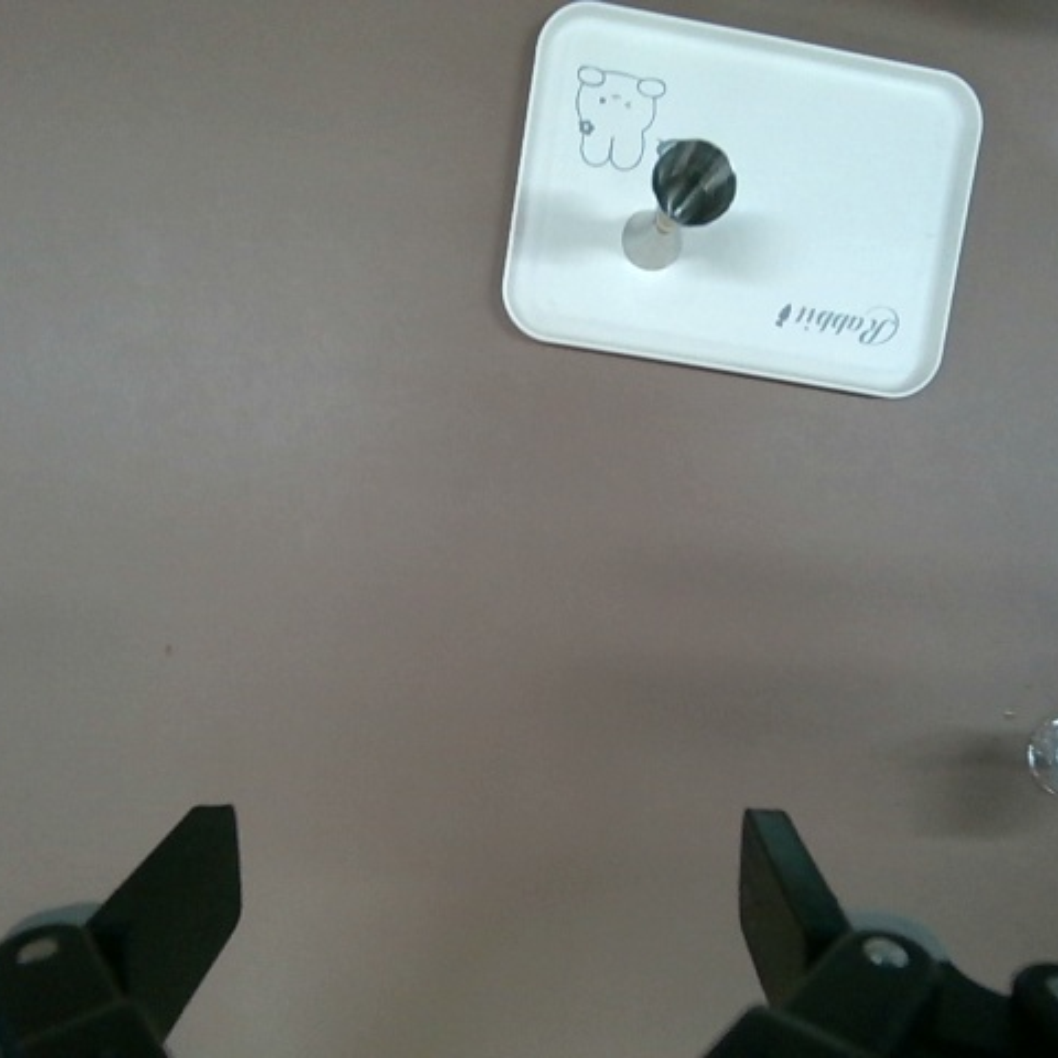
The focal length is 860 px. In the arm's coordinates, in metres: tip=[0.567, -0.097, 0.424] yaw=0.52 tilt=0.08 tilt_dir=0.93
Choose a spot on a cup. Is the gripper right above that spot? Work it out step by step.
Cup: at (679, 195)
Spot straight below the gripper: (482, 595)
Gap right in the picture ≈ 0.111 m
Gap up in the picture ≈ 0.230 m
Picture right, in the arm's axes = (cos(yaw), sin(yaw)) = (cos(0.52), sin(0.52)) = (0.868, 0.497)
Picture up, in the arm's axes = (-sin(yaw), cos(yaw)) = (-0.497, 0.868)
Move = gap right × picture right + gap up × picture up = 0.111 × (0.868, 0.497) + 0.230 × (-0.497, 0.868) = (-0.018, 0.255) m
New position = tip + move = (0.567, -0.097) + (-0.018, 0.255) = (0.549, 0.158) m
Length of the move = √((-0.018)² + 0.255²) = 0.256 m
Lined up (within 0.02 m)? 0.256 ≥ 0.02, so no
